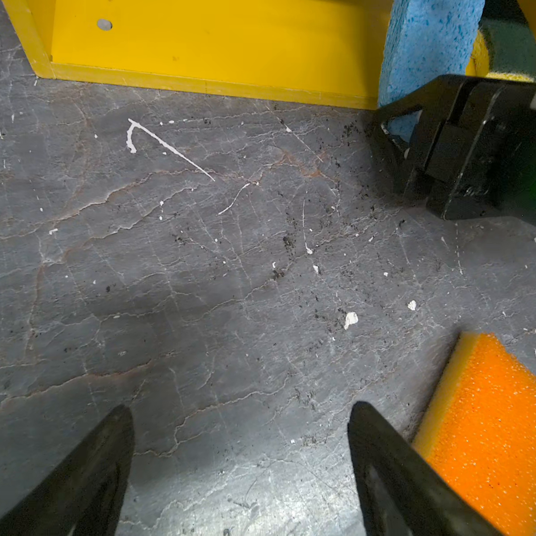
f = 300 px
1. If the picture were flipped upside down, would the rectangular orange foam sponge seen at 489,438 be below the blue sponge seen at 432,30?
no
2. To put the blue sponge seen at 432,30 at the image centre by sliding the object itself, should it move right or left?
left
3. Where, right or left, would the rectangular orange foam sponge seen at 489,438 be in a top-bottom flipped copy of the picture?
right
